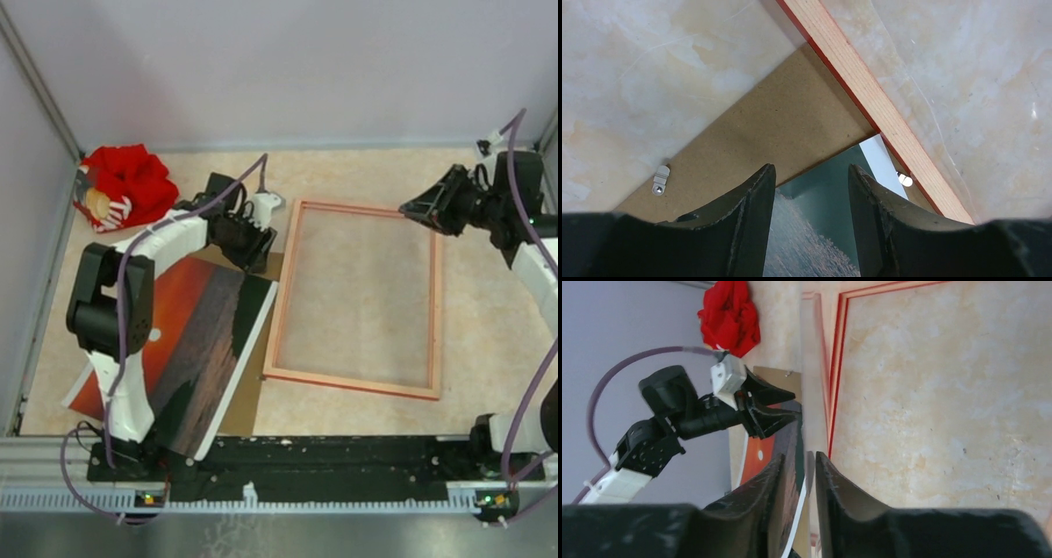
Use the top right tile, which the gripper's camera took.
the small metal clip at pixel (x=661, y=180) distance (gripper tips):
0.10 meters
